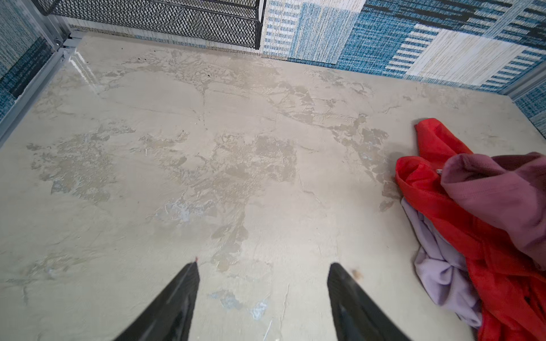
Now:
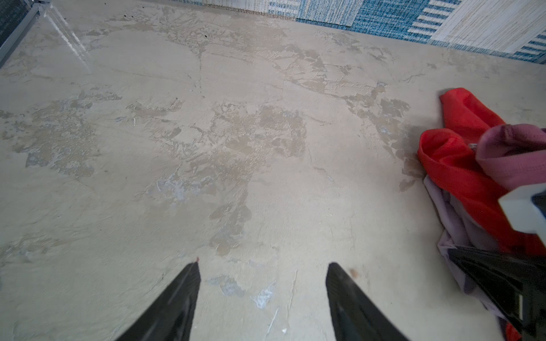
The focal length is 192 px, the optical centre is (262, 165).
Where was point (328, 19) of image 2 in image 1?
[315, 58]
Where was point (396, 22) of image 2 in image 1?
[374, 60]
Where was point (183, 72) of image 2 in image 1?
[189, 107]
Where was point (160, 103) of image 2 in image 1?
[169, 135]
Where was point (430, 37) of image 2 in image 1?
[405, 73]
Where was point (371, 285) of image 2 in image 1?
hidden
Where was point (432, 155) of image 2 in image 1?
[406, 179]
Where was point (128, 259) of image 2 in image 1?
[139, 276]
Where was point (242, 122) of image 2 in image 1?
[240, 151]
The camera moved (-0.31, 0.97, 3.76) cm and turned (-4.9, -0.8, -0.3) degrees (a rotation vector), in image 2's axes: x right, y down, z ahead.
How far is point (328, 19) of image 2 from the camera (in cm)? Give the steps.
In image 1: (315, 58)
Lens distortion: small, but non-square pixels can throw off triangulation
Depth by eye ≈ 43.0 cm
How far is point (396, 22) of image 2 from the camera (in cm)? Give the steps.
In image 1: (374, 60)
Lens distortion: small, but non-square pixels can throw off triangulation
Depth by eye ≈ 43.9 cm
